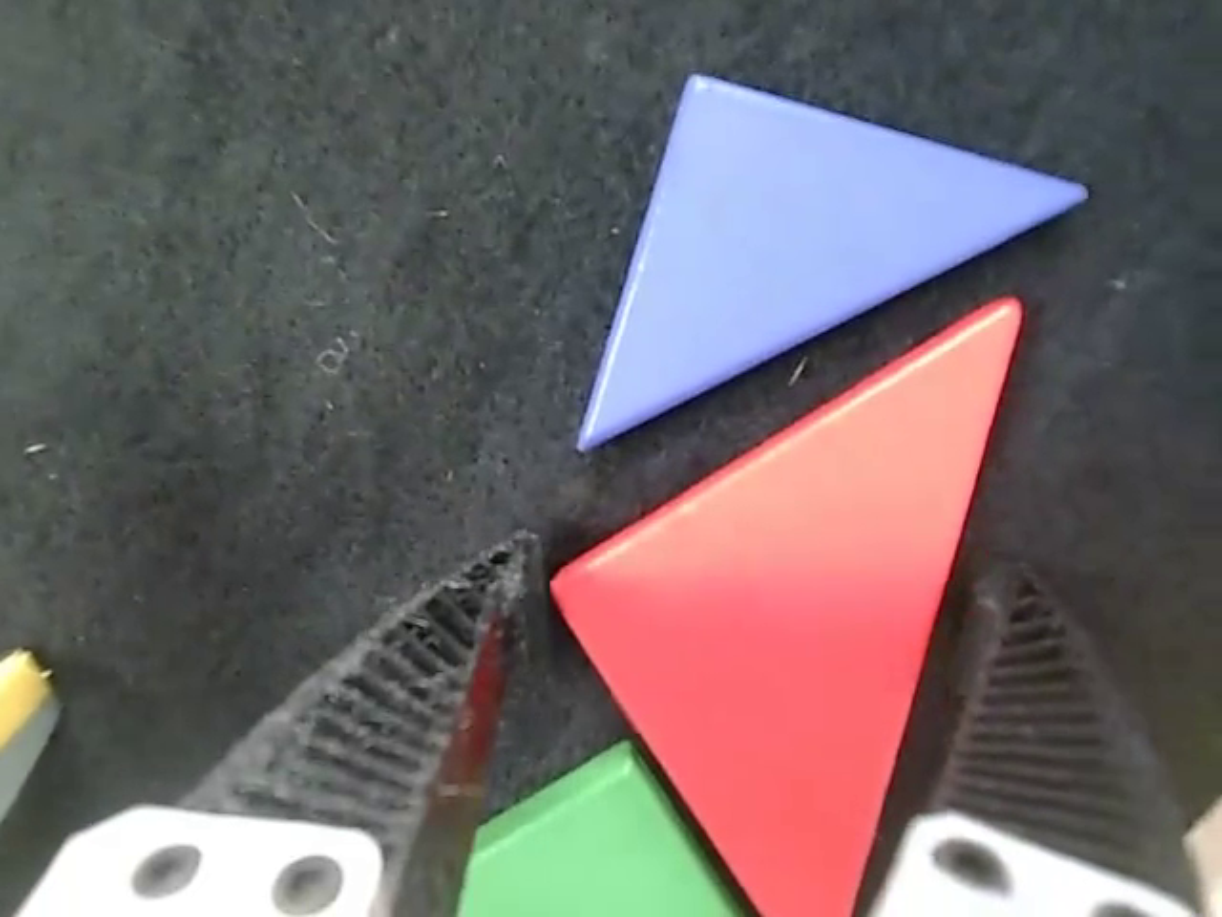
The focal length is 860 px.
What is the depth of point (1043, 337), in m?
0.12
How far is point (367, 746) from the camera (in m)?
0.09
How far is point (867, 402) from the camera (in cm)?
11.7
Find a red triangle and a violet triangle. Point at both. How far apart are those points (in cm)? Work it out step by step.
Red triangle: pixel (793, 612), depth ~ 12.2 cm
Violet triangle: pixel (783, 237), depth ~ 11.5 cm
Offset across the image ~ 5.1 cm
Depth offset = 12.2 - 11.5 = 0.7 cm
Straight-line distance = sqrt(offset across the image**2 + depth offset**2) = sqrt(5.1**2 + 0.7**2) = 5.1 cm
